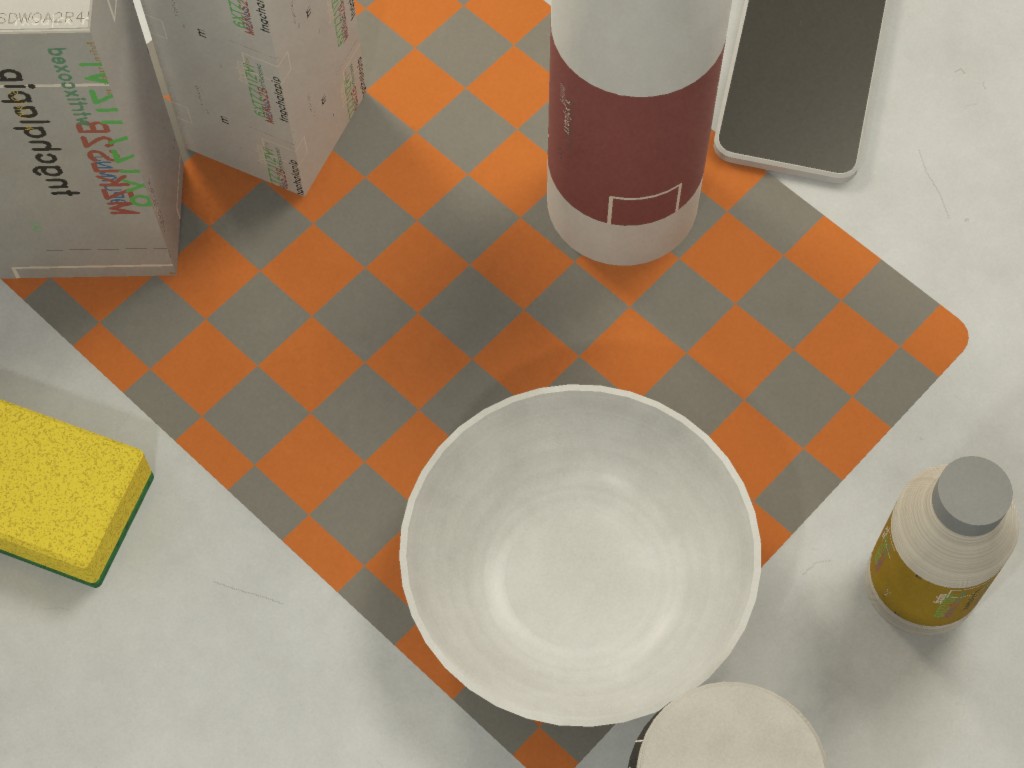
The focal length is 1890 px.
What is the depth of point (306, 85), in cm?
89.2
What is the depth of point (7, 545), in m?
0.856
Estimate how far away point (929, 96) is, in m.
0.977
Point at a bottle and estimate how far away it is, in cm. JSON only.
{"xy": [942, 546], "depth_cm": 77.7}
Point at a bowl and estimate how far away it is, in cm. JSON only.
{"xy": [580, 555], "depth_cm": 86.9}
